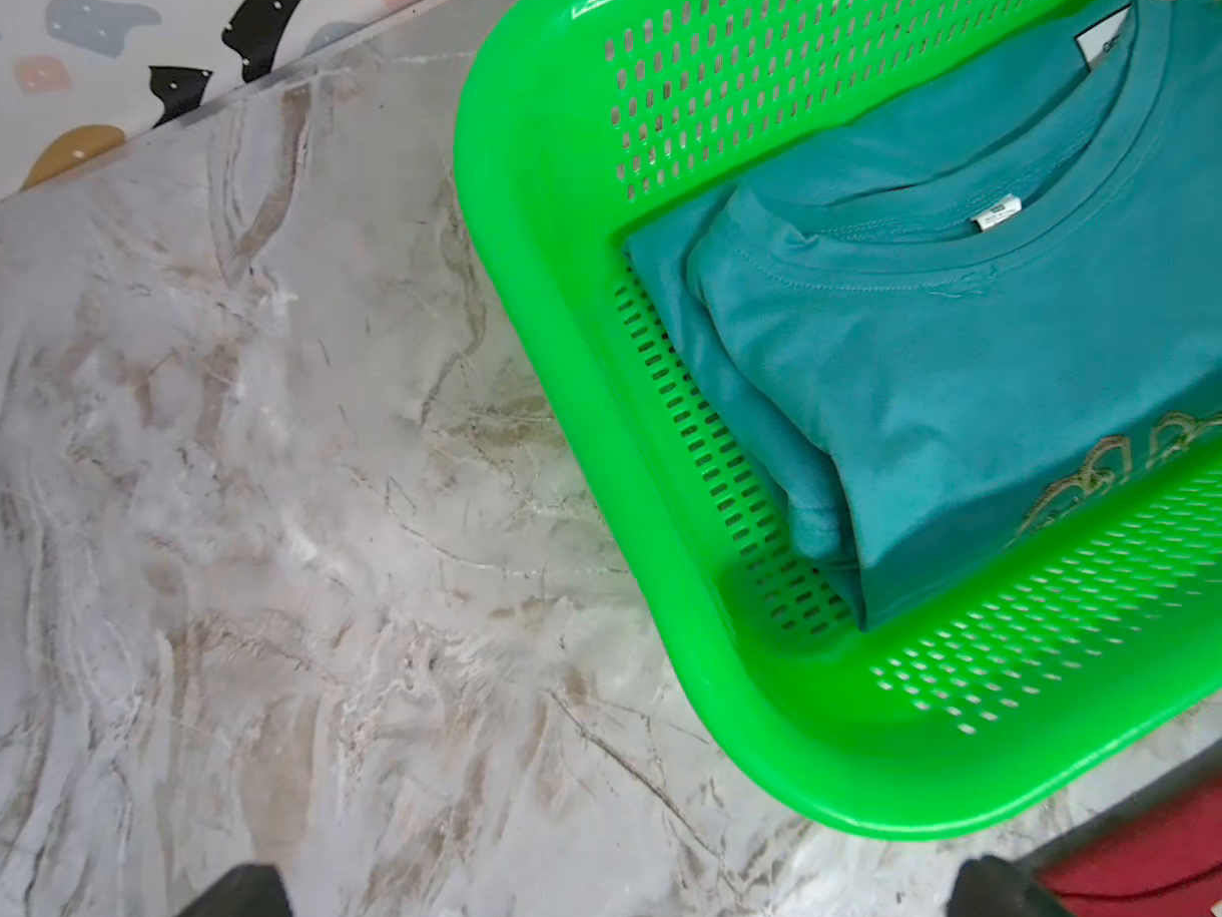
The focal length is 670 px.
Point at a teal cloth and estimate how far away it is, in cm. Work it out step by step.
Location: (928, 367)
Edges: (941, 78), (1157, 462)
Size in the image = sqrt((1157 - 941)^2 + (462 - 78)^2) = 441 px
Actual size ≈ 17.5 cm
Depth = focal length * actual size / size in the image = 670 * 17.5 / 441 = 26.6 cm
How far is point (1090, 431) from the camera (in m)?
0.25
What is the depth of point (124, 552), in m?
0.27
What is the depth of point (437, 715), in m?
0.27
